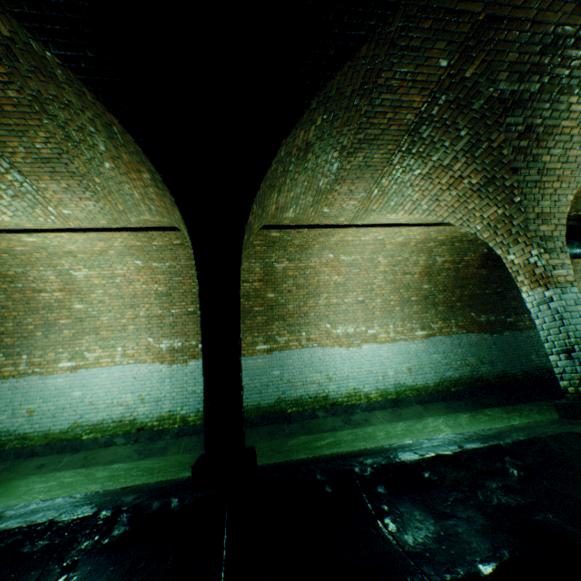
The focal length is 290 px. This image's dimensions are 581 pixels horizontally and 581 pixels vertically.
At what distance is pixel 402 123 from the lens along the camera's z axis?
4324 mm

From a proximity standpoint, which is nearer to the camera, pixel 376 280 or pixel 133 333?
pixel 133 333

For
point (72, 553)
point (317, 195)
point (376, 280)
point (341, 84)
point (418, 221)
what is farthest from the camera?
point (376, 280)

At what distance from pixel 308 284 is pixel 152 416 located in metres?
5.38

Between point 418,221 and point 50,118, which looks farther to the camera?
point 418,221

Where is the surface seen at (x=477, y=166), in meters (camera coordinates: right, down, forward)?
(2.95, -1.96, 4.59)

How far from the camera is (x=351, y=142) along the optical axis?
180 inches

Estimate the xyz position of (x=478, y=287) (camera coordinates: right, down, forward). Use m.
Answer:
(6.29, -0.11, 9.70)

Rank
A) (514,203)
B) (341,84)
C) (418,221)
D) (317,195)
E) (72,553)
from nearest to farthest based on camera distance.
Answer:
(72,553) → (341,84) → (514,203) → (317,195) → (418,221)

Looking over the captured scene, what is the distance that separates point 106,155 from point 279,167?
241cm

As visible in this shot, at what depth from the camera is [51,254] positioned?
6676 mm

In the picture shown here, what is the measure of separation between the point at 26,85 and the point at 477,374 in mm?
11613

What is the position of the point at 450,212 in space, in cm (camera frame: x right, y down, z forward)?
(301, -146, 545)

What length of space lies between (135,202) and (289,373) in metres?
5.65

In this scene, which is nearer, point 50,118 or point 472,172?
point 50,118

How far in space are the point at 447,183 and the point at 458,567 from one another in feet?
16.9

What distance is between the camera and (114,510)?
2.54 metres

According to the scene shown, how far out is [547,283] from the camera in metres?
4.34

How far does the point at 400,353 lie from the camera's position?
8.90 metres

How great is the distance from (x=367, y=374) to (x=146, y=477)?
19.5 ft

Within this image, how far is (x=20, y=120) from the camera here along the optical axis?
144 inches

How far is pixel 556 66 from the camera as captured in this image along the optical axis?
363cm

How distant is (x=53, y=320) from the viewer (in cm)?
749
